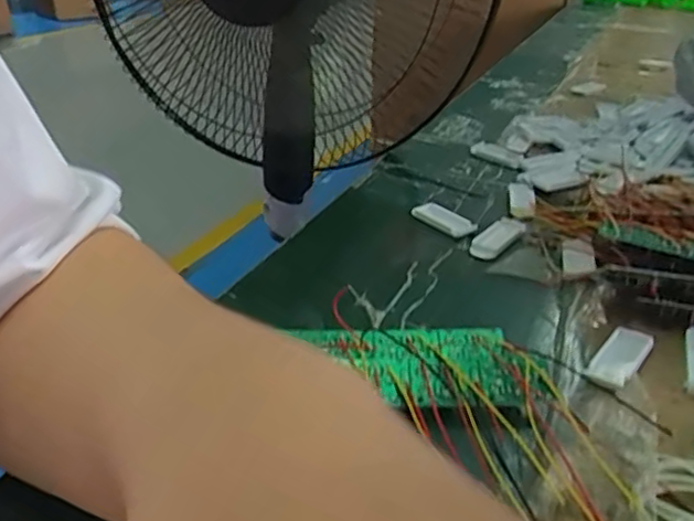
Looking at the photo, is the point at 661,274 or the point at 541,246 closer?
the point at 661,274

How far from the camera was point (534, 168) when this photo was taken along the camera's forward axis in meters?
0.60

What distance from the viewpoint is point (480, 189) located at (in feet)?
1.90

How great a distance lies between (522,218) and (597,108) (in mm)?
322

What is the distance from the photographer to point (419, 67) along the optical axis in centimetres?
108.1

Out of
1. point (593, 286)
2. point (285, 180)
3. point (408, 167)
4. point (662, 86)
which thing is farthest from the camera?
point (662, 86)

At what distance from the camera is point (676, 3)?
158.3cm

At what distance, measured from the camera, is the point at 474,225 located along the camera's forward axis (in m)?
0.50

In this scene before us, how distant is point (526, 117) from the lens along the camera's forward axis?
770 mm

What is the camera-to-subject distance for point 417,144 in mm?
695

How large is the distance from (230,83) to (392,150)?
0.548 feet

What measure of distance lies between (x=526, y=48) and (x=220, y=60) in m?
0.78

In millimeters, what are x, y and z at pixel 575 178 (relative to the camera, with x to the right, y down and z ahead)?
(204, -74, 582)

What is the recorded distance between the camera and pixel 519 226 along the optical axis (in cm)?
50.5

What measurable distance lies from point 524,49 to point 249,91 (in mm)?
753

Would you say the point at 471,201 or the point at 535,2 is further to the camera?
the point at 535,2

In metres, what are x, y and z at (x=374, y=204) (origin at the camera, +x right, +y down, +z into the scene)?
(0.023, -0.046, 0.543)

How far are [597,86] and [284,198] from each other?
1.485ft

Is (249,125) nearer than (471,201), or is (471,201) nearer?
(471,201)

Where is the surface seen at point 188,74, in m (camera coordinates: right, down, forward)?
(-0.155, -0.182, 0.652)

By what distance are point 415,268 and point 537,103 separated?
468 millimetres

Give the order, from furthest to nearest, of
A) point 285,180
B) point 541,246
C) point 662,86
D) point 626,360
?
1. point 662,86
2. point 285,180
3. point 541,246
4. point 626,360

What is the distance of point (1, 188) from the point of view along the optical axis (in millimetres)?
236
